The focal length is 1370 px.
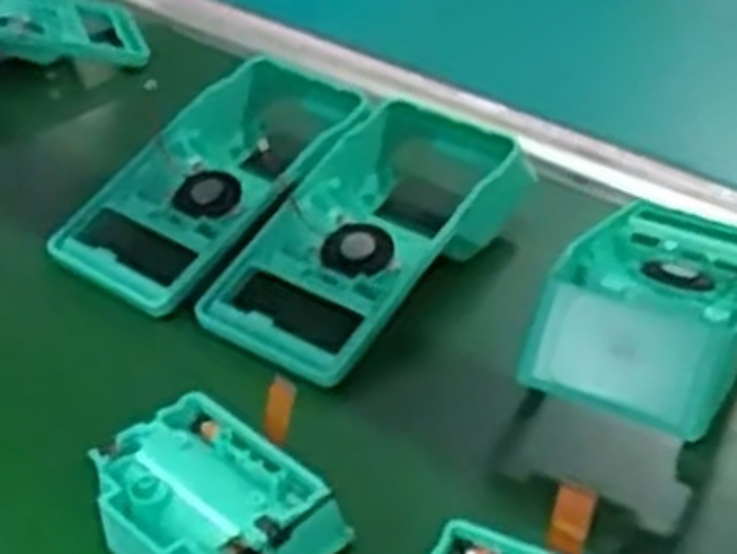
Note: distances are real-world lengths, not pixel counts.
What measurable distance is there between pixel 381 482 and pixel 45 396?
17.0 centimetres

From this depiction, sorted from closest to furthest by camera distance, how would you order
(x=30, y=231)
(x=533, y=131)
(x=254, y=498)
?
1. (x=254, y=498)
2. (x=30, y=231)
3. (x=533, y=131)

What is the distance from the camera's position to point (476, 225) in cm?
66.5

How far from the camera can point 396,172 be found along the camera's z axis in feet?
2.42

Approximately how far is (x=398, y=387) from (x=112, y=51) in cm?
34.1

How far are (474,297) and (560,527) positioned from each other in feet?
0.66

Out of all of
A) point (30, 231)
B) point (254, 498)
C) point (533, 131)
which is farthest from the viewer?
point (533, 131)

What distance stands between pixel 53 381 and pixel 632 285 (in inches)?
10.65

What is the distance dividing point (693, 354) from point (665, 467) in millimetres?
48

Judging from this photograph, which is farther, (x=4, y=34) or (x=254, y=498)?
(x=4, y=34)

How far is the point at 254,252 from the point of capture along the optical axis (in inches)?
25.60

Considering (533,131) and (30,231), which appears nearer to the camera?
(30,231)

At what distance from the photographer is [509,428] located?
588 millimetres

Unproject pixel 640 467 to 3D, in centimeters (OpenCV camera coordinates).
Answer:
(10.9, 7.7, 58.3)

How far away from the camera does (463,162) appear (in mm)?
738

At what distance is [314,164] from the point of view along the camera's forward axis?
2.238 feet

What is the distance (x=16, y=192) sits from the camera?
73.4 centimetres

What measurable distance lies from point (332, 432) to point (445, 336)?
3.48 inches

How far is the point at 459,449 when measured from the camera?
577 mm

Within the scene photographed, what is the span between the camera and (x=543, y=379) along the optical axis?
0.58 meters

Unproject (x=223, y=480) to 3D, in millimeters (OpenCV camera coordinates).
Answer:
(-53, 74, 504)

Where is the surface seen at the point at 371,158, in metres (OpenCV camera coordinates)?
(0.001, -0.062, 0.722)
